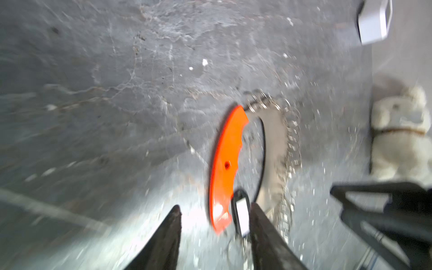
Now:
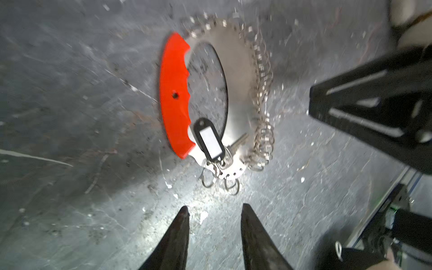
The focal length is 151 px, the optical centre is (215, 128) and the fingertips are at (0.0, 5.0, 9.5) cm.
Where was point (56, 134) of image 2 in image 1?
[106, 191]
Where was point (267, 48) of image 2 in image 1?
[297, 130]
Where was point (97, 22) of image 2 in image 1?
[179, 79]
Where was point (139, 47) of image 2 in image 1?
[207, 111]
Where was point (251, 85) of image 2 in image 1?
[282, 161]
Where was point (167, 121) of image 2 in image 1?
[213, 191]
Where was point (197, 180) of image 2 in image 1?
[222, 253]
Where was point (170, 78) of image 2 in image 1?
[227, 148]
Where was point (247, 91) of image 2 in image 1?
[277, 166]
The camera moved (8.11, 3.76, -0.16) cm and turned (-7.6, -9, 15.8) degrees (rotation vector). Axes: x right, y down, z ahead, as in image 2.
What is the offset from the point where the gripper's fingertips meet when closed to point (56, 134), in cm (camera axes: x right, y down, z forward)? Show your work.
Same point in image 1: (106, 191)
Lens distortion: small
Corrected for the turn = (106, 191) rotated by (7.6, 9, -15.8) degrees = (158, 185)
Disparity in x = 158 - 56 = 102 px
Pixels from centre = 158 - 215 = -57 px
Depth = (focal length * move right - pixels from centre * move ahead) / disparity = (151 * 8.11 - (-57) * (-0.16)) / 102 = (1224.61 - 9.12) / 102 = 1215.49 / 102 = 11.9 cm
Right of the camera = (x - centre x) * depth / focal length = (56 - 215) * 11.9 / 151 = -12.5 cm
Down from the camera = (y - centre y) * depth / focal length = (134 - 128) * 11.9 / 151 = 0.5 cm
From the fingertips = (right, down, depth) - fingertips = (-12.5, 0.5, 11.9) - (0.0, 5.0, 9.5) = (-12.5, -4.5, 2.4) cm
Between the fingers? no
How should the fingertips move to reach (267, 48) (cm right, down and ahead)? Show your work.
Same point in image 1: (297, 130)
Lens distortion: small
Corrected for the turn = (297, 130) rotated by (7.6, 9, -15.8) degrees = (327, 80)
Disparity in x = 327 - 267 = 60 px
Pixels from centre = 327 - 215 = 112 px
Depth = (focal length * move right - pixels from centre * move ahead) / disparity = (151 * 8.11 - 112 * (-0.16)) / 60 = (1224.61 - (-17.92)) / 60 = 1242.53 / 60 = 20.7 cm
Right of the camera ~ 7.1 cm
Down from the camera ~ -10.3 cm
From the fingertips = (right, down, depth) - fingertips = (7.1, -10.3, 20.7) - (0.0, 5.0, 9.5) = (7.1, -15.3, 11.2) cm
Between the fingers? no
